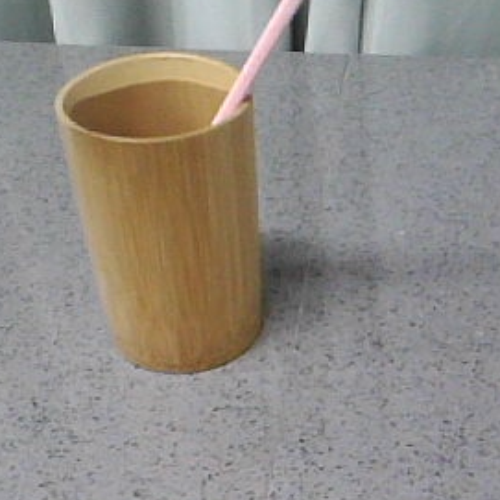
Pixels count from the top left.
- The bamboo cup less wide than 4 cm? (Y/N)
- N
